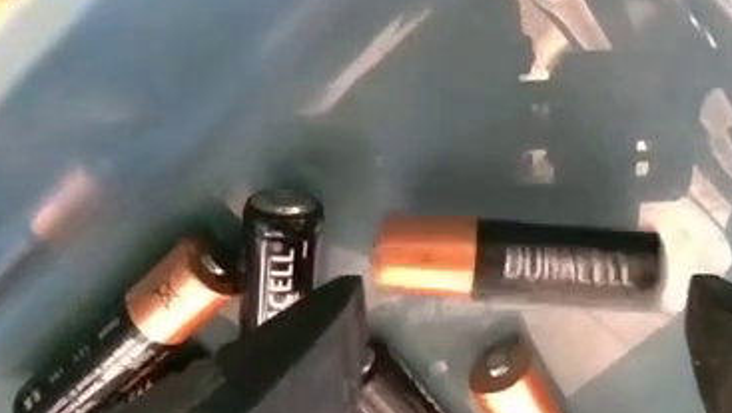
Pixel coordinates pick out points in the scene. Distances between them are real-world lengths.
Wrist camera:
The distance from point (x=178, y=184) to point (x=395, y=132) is 4 cm.
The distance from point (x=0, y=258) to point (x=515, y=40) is 10 cm.
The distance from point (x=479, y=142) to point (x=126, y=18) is 6 cm.
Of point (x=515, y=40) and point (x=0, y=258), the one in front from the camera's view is point (x=515, y=40).
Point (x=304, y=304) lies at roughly 10 cm from the camera.
